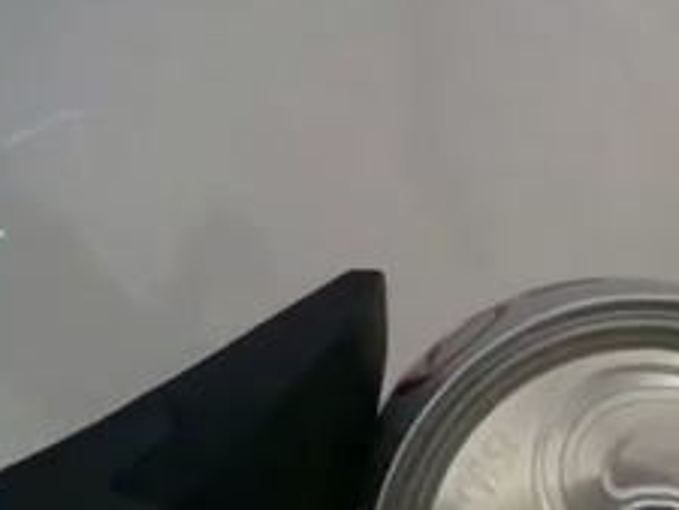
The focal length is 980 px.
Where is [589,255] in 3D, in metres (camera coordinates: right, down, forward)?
(0.057, 0.000, 0.219)

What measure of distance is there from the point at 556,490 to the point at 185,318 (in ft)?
0.483

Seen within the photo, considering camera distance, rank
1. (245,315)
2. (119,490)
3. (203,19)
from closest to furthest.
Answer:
1. (119,490)
2. (245,315)
3. (203,19)

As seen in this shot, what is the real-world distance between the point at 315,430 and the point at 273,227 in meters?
0.147

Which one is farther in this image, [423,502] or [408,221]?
[408,221]

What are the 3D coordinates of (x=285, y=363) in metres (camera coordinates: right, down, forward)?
(-0.004, 0.009, 0.083)

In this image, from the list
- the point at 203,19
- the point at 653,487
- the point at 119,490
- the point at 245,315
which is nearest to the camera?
the point at 119,490

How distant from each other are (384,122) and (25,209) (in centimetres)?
8.4

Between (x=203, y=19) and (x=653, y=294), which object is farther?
(x=203, y=19)

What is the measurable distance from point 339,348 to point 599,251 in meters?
0.143

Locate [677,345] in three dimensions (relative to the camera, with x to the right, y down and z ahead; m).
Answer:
(0.032, 0.009, 0.091)

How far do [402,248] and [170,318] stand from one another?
5.3cm

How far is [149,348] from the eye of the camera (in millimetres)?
225

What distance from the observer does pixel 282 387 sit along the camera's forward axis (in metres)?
0.078

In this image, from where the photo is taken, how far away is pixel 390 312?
22.1 centimetres

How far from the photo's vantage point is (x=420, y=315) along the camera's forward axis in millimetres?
220

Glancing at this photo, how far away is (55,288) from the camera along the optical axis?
23.2cm

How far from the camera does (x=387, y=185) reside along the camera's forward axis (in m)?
0.229

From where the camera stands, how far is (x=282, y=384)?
7.9cm

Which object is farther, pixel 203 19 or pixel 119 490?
pixel 203 19

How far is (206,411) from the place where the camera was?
75 mm

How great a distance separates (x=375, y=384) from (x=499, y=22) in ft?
0.516

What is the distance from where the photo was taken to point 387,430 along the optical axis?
9.6 cm
